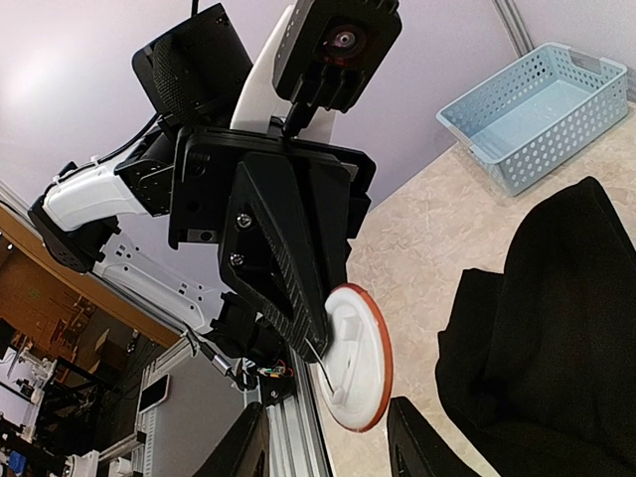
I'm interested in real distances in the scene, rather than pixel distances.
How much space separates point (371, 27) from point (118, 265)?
423 mm

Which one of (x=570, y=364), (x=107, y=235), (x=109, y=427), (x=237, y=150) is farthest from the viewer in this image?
(x=109, y=427)

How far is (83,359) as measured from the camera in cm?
326.3

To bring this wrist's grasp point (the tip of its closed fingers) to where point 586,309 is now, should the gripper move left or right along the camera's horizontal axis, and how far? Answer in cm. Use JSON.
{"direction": "right", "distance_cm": 22.4}

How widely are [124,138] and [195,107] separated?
43.6cm

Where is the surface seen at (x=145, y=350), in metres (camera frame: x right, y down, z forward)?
(-1.684, 1.074, 2.847)

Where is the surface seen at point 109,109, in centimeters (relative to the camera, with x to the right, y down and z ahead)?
(-36.6, -22.4, 48.1)

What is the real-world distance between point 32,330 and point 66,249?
4.910 m

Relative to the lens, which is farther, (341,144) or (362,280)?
(341,144)

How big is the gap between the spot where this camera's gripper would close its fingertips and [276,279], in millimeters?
64

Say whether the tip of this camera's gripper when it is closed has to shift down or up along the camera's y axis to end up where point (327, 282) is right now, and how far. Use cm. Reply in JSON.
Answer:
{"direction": "up", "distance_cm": 3.8}

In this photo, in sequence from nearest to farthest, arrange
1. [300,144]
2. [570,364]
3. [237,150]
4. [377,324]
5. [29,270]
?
1. [377,324]
2. [237,150]
3. [300,144]
4. [570,364]
5. [29,270]

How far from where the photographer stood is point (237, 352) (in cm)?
48.1

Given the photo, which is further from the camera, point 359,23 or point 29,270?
point 29,270

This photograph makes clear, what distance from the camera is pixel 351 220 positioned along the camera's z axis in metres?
0.180

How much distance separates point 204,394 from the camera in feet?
2.047

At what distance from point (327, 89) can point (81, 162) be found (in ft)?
1.986

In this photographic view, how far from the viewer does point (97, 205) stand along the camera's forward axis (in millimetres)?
278

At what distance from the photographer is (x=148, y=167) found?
23.1 centimetres

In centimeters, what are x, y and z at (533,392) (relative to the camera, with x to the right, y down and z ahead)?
(19.6, 14.1, 24.7)

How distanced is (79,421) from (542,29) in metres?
4.040

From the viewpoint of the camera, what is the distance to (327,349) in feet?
0.324

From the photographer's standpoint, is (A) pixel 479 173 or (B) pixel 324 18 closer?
(B) pixel 324 18

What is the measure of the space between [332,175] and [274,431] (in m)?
0.455

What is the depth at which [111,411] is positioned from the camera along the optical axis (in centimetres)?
252.5

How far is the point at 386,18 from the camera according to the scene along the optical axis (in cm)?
9.7

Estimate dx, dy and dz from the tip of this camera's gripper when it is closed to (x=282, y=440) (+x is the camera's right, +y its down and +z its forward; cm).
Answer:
(-5.7, 24.5, 34.4)
